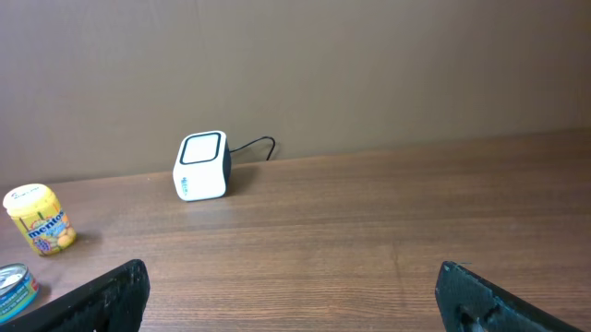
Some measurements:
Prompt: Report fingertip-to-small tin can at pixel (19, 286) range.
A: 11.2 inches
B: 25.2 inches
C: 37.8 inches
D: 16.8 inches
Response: D

